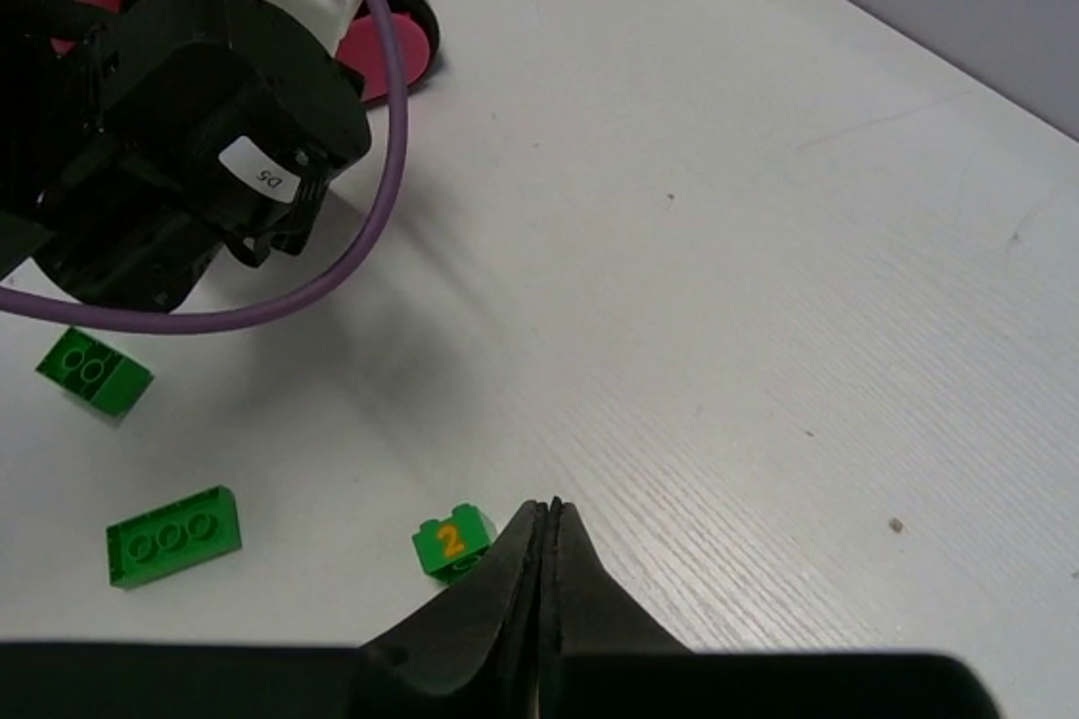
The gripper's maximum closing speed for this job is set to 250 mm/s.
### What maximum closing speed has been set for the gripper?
250 mm/s

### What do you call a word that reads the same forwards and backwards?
A palindrome

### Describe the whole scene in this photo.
A pale table holds three green toy bricks, spread out on the left and near the bottom centre. A black machine part with a purple cable looping around it fills the upper left, with a reddish-pink part behind it. The dark, pointed fingers of a gripper reach in from the bottom edge.

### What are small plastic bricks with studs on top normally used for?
Snapping together to build toys

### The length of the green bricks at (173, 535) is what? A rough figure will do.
68 mm

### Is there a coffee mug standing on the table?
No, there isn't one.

